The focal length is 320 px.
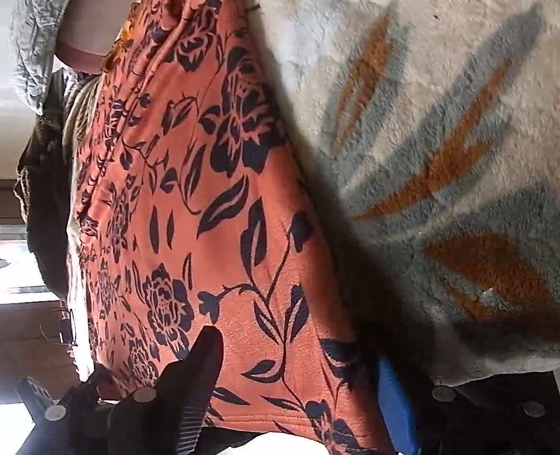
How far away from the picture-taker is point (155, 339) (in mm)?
233

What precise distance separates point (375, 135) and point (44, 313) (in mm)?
1451

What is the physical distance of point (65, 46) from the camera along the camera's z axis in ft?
1.823

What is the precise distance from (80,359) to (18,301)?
69.1 cm

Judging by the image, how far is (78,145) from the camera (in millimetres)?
632

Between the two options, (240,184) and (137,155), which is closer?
(240,184)

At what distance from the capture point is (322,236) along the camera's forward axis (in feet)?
0.378

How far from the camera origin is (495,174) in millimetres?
70

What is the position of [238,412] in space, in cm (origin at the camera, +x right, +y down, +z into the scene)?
(-2.9, 12.5, 18.9)

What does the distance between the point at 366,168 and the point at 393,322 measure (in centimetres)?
5.5

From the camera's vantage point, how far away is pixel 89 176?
40.4cm

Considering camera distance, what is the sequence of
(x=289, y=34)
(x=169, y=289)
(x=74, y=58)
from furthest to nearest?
(x=74, y=58), (x=169, y=289), (x=289, y=34)

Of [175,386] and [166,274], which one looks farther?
[166,274]

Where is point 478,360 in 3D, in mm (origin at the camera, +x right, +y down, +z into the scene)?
(68, 45, 87)

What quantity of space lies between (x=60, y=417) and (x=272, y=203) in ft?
0.349

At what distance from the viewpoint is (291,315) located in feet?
0.425

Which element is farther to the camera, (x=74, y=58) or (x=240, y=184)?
(x=74, y=58)

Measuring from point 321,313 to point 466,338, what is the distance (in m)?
0.051

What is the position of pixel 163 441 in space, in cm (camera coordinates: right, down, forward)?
(-3.0, 5.3, 6.4)

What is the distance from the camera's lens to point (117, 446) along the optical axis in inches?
2.20

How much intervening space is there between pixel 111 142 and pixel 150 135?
0.133 metres

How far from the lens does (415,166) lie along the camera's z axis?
8.8cm

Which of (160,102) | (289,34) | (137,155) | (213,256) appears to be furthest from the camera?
(137,155)
